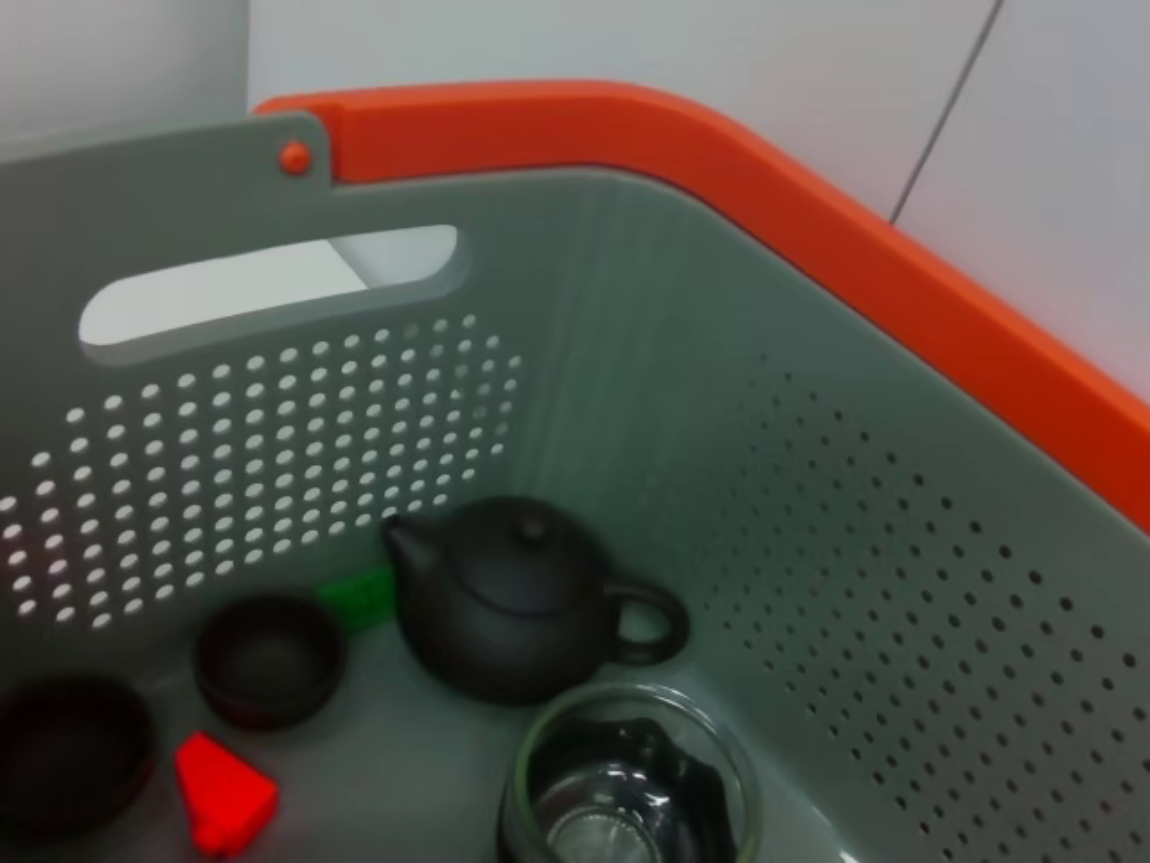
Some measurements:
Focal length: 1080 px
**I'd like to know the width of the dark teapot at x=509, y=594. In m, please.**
0.082 meters

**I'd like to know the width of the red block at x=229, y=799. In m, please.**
0.029 meters

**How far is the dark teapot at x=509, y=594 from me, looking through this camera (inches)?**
14.0 inches

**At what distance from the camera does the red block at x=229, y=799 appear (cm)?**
32.4 centimeters

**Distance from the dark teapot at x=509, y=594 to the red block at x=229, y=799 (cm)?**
10.3 centimeters

